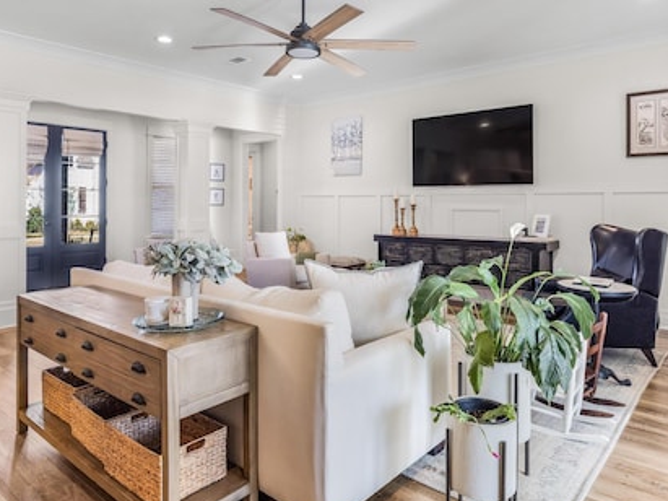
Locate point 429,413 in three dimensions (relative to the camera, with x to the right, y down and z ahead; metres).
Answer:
(0.44, 0.73, 2.30)

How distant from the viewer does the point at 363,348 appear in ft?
6.36

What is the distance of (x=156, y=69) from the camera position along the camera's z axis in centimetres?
568

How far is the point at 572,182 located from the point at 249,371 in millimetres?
4305

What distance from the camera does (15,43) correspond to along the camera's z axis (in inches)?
183

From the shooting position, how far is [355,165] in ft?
22.4

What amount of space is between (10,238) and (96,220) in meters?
1.85

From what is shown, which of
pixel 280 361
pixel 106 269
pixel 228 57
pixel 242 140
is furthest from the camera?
pixel 242 140

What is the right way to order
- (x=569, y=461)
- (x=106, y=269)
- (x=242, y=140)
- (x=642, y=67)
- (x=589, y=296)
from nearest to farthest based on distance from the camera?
1. (x=569, y=461)
2. (x=106, y=269)
3. (x=589, y=296)
4. (x=642, y=67)
5. (x=242, y=140)

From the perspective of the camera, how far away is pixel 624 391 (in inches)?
123

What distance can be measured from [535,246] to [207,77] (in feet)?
14.3

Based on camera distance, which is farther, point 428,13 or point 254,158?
point 254,158

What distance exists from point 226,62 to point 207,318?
14.2 feet

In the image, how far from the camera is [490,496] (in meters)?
1.74

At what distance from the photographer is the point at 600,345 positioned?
9.20ft

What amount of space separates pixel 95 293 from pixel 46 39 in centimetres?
354

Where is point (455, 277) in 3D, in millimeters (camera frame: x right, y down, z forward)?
(505, 106, 2049)

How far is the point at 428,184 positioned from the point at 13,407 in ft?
15.1

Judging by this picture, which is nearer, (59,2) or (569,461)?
(569,461)

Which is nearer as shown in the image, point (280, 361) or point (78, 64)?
point (280, 361)

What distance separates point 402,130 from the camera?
6321 mm

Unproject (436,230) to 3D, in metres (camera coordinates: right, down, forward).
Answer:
(1.26, -0.26, 6.05)

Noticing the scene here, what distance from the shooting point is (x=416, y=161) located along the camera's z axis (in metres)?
6.08
